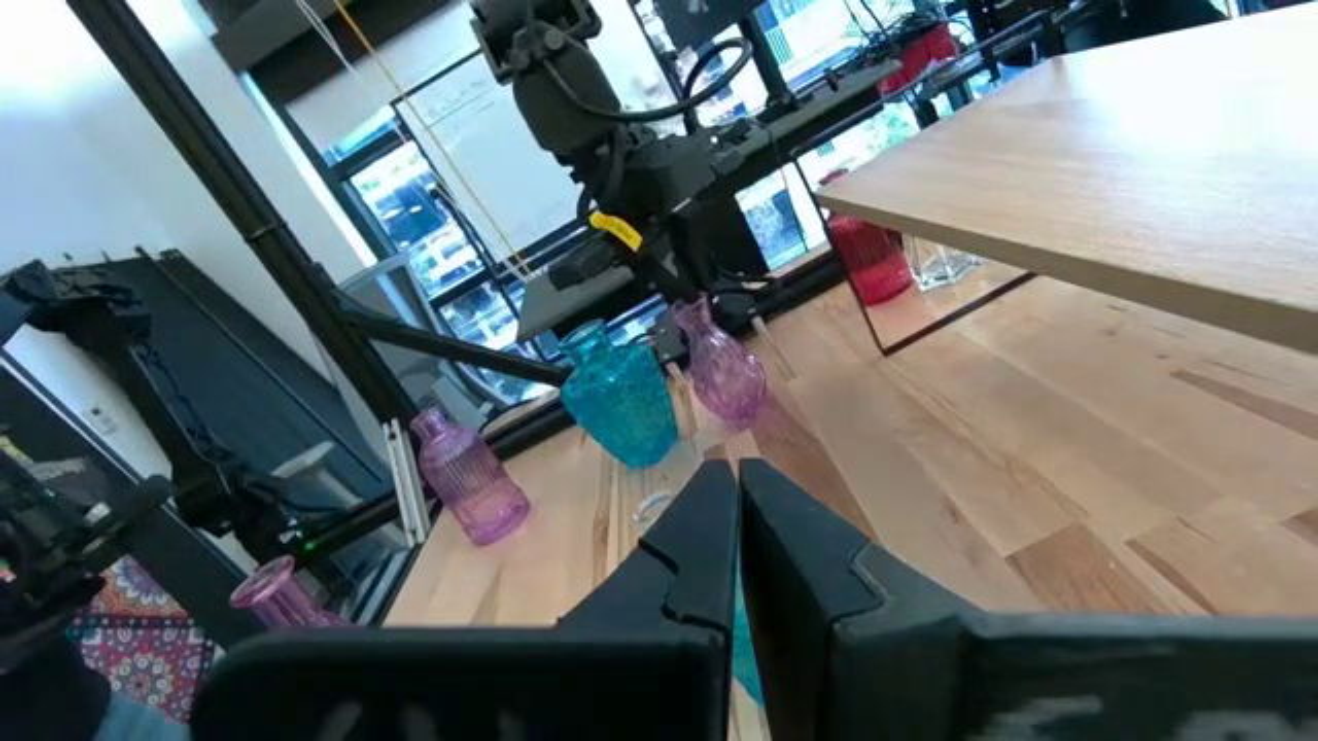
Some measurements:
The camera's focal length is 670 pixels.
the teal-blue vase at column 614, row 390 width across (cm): 8
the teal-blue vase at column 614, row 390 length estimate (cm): 13
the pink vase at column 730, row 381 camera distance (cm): 56
